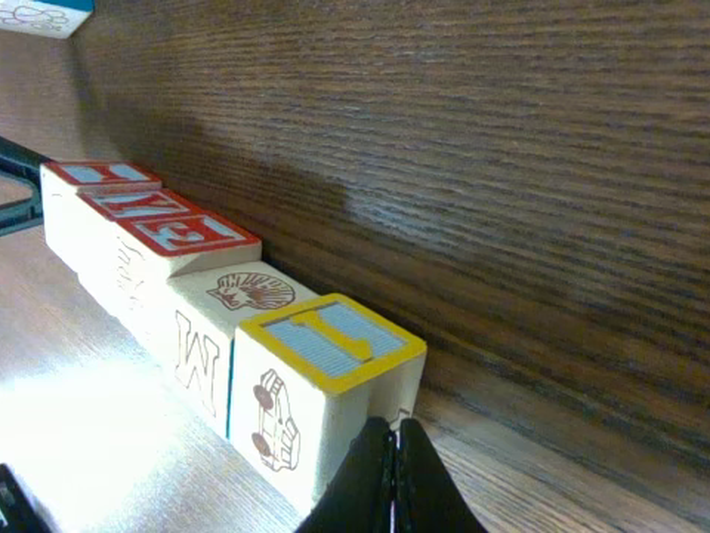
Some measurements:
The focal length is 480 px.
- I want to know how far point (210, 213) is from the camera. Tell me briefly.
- Looks like 15.4 cm.
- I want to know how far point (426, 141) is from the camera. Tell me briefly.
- Looks like 9.7 cm.
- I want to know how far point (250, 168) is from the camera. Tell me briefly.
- Looks like 13.9 cm.
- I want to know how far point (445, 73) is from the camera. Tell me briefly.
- Looks like 9.1 cm.
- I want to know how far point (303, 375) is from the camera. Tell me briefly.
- Looks like 8.7 cm.
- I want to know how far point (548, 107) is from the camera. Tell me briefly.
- Looks like 7.9 cm.
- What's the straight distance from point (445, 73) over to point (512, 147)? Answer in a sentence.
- It comes to 2.0 cm.
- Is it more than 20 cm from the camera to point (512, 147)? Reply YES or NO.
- NO
